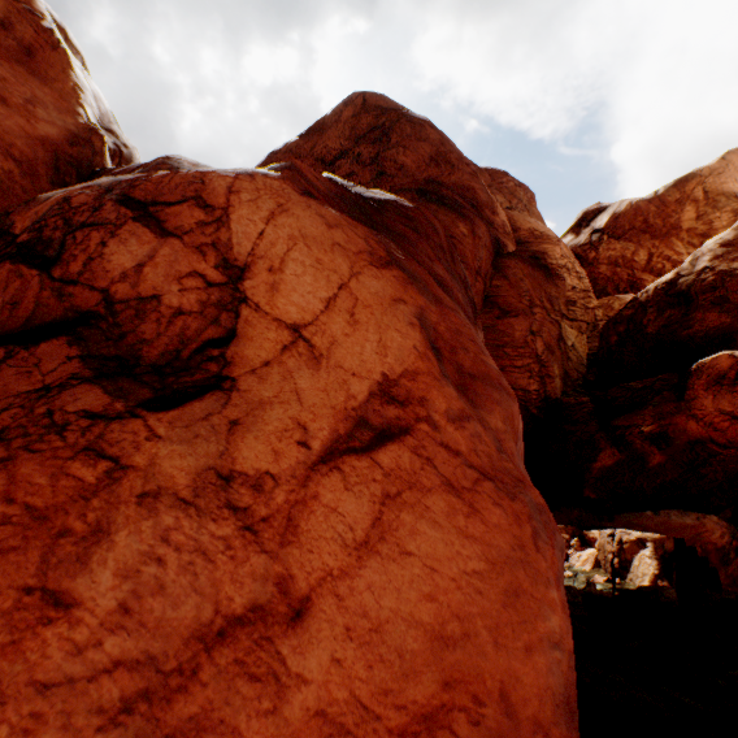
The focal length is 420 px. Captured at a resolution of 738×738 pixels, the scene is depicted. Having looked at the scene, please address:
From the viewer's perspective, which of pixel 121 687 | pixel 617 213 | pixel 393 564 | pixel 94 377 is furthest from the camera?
pixel 617 213

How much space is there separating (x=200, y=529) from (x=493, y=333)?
20222mm

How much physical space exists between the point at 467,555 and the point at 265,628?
351cm

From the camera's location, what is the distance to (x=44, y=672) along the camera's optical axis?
13.3ft

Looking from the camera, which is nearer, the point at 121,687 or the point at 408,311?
the point at 121,687

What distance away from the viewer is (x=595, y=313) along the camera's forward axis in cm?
2907

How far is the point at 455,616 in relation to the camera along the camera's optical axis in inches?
253

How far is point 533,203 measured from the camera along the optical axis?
3856 cm

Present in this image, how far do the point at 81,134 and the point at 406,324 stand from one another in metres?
12.0

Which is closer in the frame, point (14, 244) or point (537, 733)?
point (537, 733)

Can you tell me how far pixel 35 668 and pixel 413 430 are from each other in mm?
5939

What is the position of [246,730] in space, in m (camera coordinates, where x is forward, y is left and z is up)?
(4.62, 1.41, -4.13)

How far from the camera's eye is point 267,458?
6.23m

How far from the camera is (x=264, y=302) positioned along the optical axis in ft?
26.2

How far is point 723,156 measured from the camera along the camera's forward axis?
2957cm

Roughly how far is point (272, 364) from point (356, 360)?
1.61 meters

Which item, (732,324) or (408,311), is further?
(732,324)

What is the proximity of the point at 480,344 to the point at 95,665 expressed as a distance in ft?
30.1

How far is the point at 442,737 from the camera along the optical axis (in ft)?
18.9

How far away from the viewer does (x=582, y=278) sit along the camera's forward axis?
93.0 feet

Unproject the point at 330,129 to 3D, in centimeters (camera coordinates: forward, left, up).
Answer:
(3063, 285, 1749)

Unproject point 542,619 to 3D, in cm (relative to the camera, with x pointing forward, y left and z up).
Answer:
(759, -315, -456)

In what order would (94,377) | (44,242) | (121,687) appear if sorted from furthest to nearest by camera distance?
(44,242) → (94,377) → (121,687)
